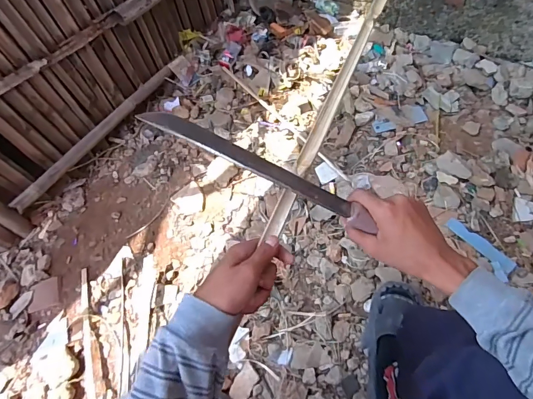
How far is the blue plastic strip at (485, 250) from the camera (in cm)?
101.3
